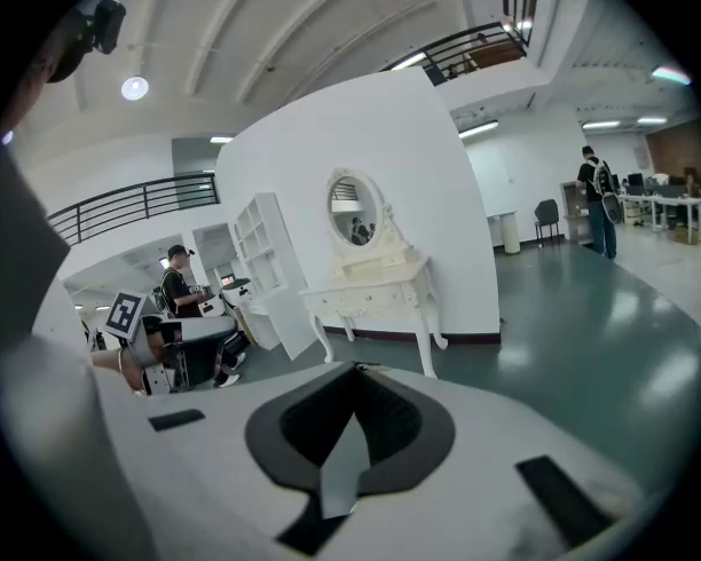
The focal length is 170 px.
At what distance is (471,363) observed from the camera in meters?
1.027

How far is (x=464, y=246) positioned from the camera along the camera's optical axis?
3.262 feet

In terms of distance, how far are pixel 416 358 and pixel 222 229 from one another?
14.961ft

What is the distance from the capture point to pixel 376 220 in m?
1.266

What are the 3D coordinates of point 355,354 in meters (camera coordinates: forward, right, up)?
(1.655, 0.051, -0.741)

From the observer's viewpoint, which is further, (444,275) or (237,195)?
(237,195)

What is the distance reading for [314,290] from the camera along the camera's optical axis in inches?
52.12

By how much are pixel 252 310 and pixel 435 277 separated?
205.7 cm

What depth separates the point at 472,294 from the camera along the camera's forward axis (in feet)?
3.495

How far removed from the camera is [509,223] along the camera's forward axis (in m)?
2.305

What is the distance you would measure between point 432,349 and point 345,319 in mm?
923

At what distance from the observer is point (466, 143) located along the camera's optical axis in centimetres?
223.9

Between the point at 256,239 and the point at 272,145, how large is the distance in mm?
1196

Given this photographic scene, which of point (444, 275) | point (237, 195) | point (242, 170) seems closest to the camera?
point (444, 275)

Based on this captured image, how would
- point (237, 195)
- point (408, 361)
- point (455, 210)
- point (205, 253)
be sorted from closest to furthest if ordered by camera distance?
point (455, 210), point (408, 361), point (237, 195), point (205, 253)

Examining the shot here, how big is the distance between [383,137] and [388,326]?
162.0 cm

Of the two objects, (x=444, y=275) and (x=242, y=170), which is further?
(x=242, y=170)

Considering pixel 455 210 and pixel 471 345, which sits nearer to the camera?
pixel 455 210

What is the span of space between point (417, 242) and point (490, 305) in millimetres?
693

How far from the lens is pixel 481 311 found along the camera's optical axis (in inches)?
41.73

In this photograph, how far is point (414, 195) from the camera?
3.478ft

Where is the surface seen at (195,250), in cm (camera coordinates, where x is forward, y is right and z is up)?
(272.5, -308.1, 58.6)

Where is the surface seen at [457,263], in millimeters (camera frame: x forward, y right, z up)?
(1060, 729, 111)
